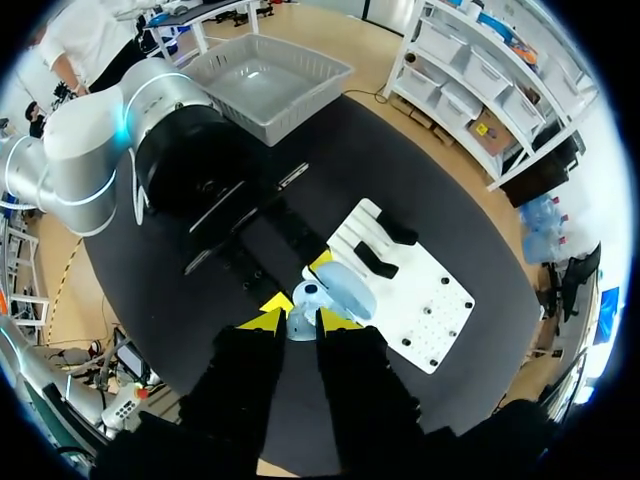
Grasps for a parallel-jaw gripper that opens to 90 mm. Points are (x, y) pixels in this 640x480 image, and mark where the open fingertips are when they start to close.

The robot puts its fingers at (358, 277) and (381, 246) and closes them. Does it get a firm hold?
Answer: Yes

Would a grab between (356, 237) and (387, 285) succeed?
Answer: Yes

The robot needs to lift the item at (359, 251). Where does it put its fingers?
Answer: [[362, 273], [378, 250]]

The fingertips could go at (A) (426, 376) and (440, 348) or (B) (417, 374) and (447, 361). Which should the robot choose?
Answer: A

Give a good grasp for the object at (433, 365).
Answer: [[428, 372], [437, 353]]

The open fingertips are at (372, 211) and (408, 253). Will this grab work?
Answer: Yes

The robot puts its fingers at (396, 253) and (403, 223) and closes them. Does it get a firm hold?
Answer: Yes

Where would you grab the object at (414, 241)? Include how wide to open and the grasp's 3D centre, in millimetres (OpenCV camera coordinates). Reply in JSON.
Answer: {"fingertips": [[371, 214], [410, 248]], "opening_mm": 82, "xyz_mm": [129, -3, 307]}

